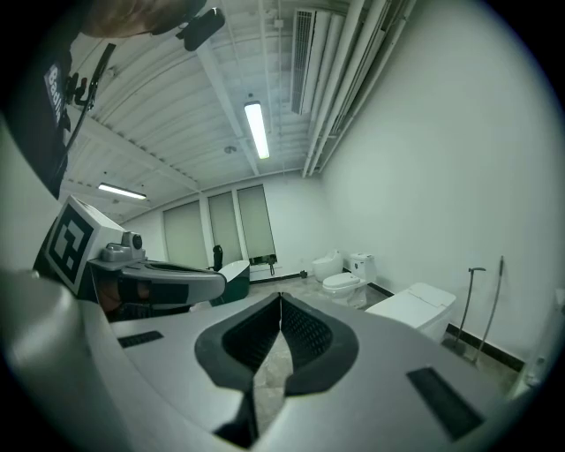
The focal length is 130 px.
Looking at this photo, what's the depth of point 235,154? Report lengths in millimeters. 2319 millimeters
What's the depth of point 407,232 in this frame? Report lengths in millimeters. 1072 millimeters
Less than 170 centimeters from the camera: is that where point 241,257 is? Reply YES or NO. NO
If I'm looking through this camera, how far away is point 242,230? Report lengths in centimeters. 318.0 centimeters
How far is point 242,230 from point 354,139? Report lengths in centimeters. 291.6 centimeters
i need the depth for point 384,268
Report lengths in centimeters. 147.7 centimeters
